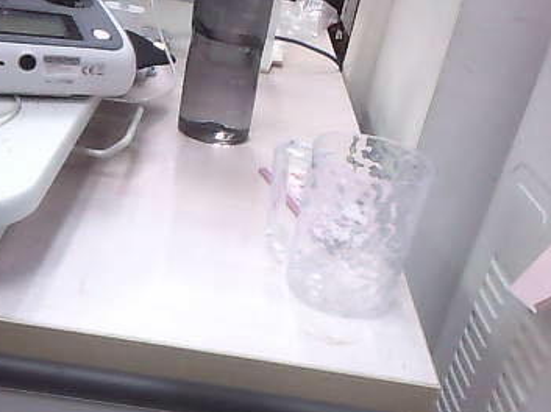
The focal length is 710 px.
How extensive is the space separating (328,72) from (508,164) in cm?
41.8

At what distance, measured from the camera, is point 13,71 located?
1.629ft

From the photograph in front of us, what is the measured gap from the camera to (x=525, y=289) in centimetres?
49.8

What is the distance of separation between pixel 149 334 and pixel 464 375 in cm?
36.6

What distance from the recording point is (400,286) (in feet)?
1.64

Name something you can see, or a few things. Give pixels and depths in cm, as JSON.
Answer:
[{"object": "plastic mug", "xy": [350, 225], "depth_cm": 42.4}]

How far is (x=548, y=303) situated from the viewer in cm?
47.0

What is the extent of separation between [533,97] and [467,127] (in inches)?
2.61

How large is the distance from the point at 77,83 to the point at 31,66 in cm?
3.5

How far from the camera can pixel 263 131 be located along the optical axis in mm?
735

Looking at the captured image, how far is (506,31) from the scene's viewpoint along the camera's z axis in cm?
62.3

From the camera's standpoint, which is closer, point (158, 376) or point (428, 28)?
point (158, 376)

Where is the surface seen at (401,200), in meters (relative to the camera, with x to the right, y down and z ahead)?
(0.075, -0.003, 0.419)

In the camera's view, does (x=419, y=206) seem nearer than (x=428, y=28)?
Yes

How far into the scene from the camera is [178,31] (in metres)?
0.91

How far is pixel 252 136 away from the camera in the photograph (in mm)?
715

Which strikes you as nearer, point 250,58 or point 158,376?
point 158,376

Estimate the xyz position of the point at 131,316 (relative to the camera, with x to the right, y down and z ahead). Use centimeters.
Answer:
(-8.4, 6.4, 41.0)
